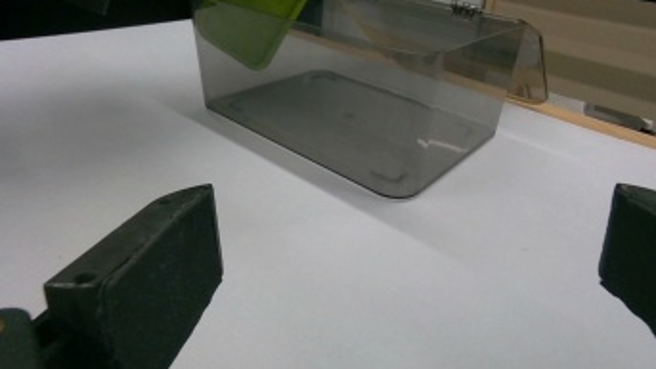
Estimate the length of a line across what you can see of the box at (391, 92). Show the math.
True size ≈ 25.3 cm
Edges: (199, 54), (499, 114)
Size in the image = √((499 - 199)² + (114 - 54)²) = 306 px
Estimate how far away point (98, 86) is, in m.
0.391
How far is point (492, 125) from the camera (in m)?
0.350
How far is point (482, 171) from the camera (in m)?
0.320
